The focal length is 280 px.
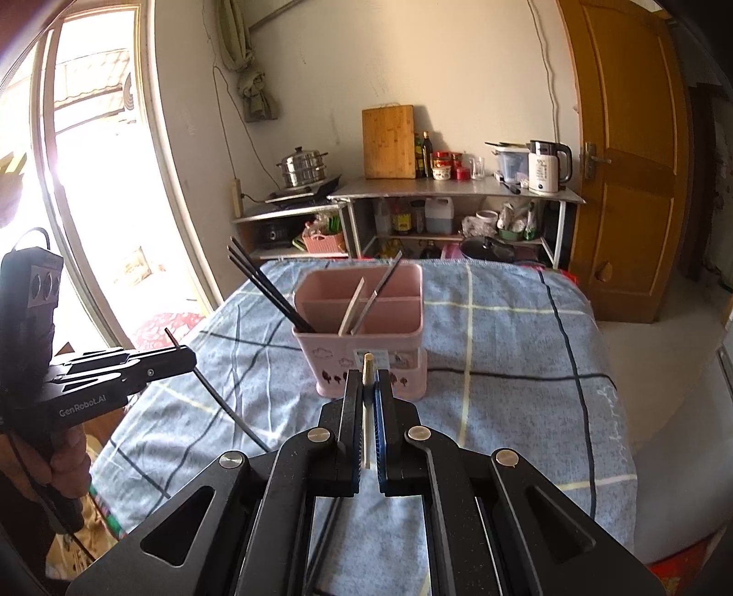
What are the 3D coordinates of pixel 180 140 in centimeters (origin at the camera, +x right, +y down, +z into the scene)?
(-96.2, -87.1, 104.4)

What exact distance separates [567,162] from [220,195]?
176.4 cm

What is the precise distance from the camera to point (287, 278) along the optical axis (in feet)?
2.189

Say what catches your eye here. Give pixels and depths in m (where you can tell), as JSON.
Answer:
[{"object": "thin dark chopstick", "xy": [220, 399]}, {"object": "pink divided basket", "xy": [366, 331]}, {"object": "metal shelf", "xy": [457, 188], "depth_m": 1.165}, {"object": "bright window", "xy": [92, 183]}]

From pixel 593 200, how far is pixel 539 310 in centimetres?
105.9

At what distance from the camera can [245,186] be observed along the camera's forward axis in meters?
1.528

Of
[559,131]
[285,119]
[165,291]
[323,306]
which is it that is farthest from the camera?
[165,291]

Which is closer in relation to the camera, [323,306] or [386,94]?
[323,306]

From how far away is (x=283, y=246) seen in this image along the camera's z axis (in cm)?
162.3

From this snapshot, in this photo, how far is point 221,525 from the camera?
4.3 centimetres

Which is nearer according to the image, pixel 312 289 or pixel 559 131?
pixel 312 289

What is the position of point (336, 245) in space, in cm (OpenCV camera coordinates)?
(-14.9, -31.9, 142.8)

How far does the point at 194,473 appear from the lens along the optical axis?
0.897 ft

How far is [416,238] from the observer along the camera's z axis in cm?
159.1

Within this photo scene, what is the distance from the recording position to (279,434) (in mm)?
321

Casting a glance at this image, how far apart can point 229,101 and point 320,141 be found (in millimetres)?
667

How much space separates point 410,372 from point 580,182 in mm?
1305

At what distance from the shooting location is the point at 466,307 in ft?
1.547
